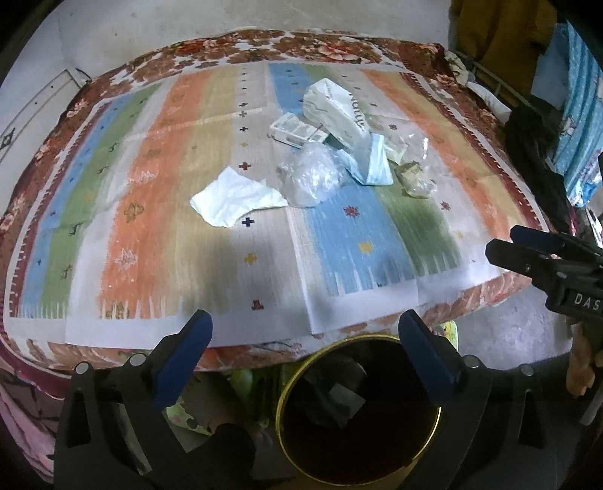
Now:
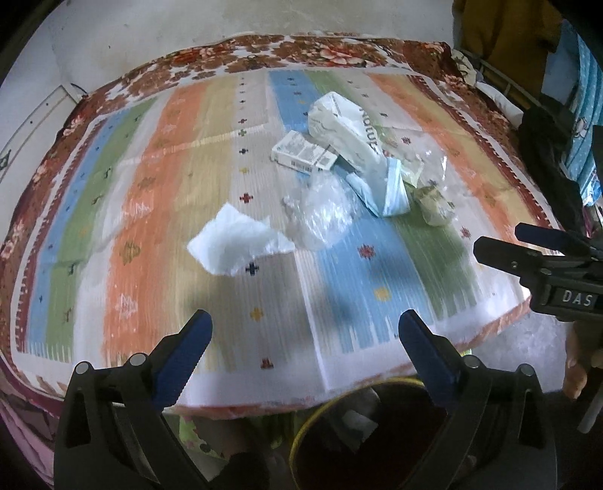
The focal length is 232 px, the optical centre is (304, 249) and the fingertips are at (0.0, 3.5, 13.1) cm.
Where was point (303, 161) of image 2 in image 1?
[298, 137]
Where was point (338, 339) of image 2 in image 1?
[324, 284]
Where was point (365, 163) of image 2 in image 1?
[352, 140]
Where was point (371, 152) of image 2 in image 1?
[357, 129]
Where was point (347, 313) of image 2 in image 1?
[333, 261]
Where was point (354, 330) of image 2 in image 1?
[340, 276]
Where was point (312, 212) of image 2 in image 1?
[304, 172]
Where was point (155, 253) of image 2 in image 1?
[158, 211]
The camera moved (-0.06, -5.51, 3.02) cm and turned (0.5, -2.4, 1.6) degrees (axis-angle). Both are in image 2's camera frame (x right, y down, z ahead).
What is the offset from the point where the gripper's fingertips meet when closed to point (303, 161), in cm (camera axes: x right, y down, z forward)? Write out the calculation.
Match in image 1: (298, 137)
Lens distortion: too large to triangulate
Depth ~ 33.9 cm
Right of the camera ~ -0.1 cm
Down from the camera ~ -13.4 cm
Offset = (right, down, depth) - fingertips = (-0.1, -13.4, 33.9) - (0.0, 3.5, 13.1) = (-0.1, -16.9, 20.8) cm
Would the fingertips close on that exact spot? no
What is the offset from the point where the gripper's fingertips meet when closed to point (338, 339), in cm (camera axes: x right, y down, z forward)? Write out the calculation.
Match in image 1: (324, 284)
Lens distortion: too large to triangulate
Depth ~ 23.4 cm
Right of the camera ~ 3.6 cm
Down from the camera ~ 9.7 cm
Offset = (right, down, depth) - fingertips = (3.6, 9.7, 23.4) - (0.0, 3.5, 13.1) = (3.6, 6.2, 10.3) cm
Would the fingertips close on that exact spot? no
